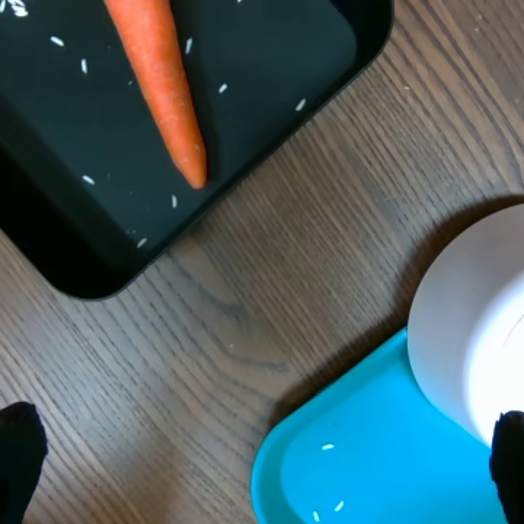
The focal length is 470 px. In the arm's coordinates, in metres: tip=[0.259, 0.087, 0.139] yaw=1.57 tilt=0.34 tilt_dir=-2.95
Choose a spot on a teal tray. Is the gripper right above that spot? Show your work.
Teal tray: at (366, 456)
Spot straight below the gripper: (287, 295)
Error right in the picture ~ 0.042 m
Error up in the picture ~ -0.083 m
Picture right, in the arm's axes = (cos(yaw), sin(yaw)) = (cos(1.57), sin(1.57)) = (0.001, 1.000)
Picture up, in the arm's axes = (-sin(yaw), cos(yaw)) = (-1.000, 0.001)
Move = error right * picture right + error up * picture up = 0.042 * (0.001, 1.000) + (-0.083) * (-1.000, 0.001) = (0.083, 0.042) m
Target = tip + move = (0.259, 0.087) + (0.083, 0.042) = (0.342, 0.129) m
Distance to move = sqrt(0.083**2 + 0.042**2) = 0.093 m
Lined up (within 0.02 m)? 0.093 >= 0.02, so no
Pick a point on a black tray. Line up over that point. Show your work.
Black tray: at (29, 124)
Spot straight below the gripper: (287, 295)
Error right in the picture ~ -0.131 m
Error up in the picture ~ 0.086 m
Picture right, in the arm's axes = (cos(yaw), sin(yaw)) = (cos(1.57), sin(1.57)) = (0.001, 1.000)
Picture up, in the arm's axes = (-sin(yaw), cos(yaw)) = (-1.000, 0.001)
Move = error right * picture right + error up * picture up = -0.131 * (0.001, 1.000) + 0.086 * (-1.000, 0.001) = (-0.086, -0.131) m
Target = tip + move = (0.259, 0.087) + (-0.086, -0.131) = (0.173, -0.044) m
Distance to move = sqrt((-0.086)**2 + (-0.131)**2) = 0.157 m
Already lined up (within 0.02 m)? 0.157 >= 0.02, so no
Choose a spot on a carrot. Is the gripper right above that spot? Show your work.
Carrot: at (140, 28)
Spot straight below the gripper: (287, 295)
Error right in the picture ~ -0.064 m
Error up in the picture ~ 0.121 m
Picture right, in the arm's axes = (cos(yaw), sin(yaw)) = (cos(1.57), sin(1.57)) = (0.001, 1.000)
Picture up, in the arm's axes = (-sin(yaw), cos(yaw)) = (-1.000, 0.001)
Move = error right * picture right + error up * picture up = -0.064 * (0.001, 1.000) + 0.121 * (-1.000, 0.001) = (-0.121, -0.064) m
Target = tip + move = (0.259, 0.087) + (-0.121, -0.064) = (0.138, 0.023) m
Distance to move = sqrt((-0.121)**2 + (-0.064)**2) = 0.137 m
Lined up (within 0.02 m)? 0.137 >= 0.02, so no
